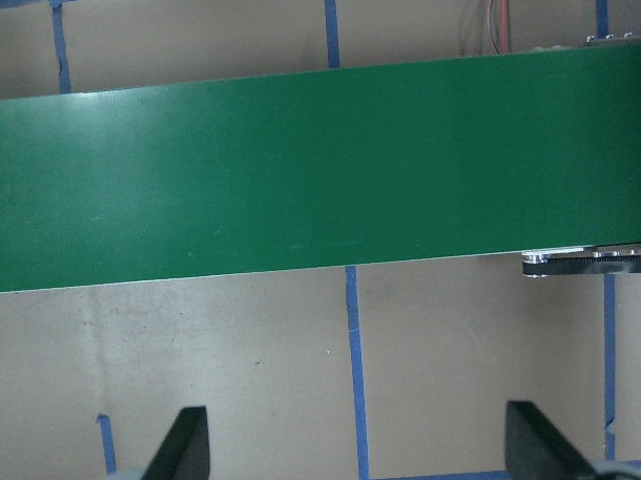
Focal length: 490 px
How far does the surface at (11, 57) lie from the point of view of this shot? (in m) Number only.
0.433
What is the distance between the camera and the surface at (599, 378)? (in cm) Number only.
46.1
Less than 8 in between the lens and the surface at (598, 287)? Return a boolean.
False
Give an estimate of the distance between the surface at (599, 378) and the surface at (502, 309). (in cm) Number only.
11.5
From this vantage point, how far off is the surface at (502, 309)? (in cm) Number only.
45.4
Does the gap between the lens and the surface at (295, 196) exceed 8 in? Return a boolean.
True
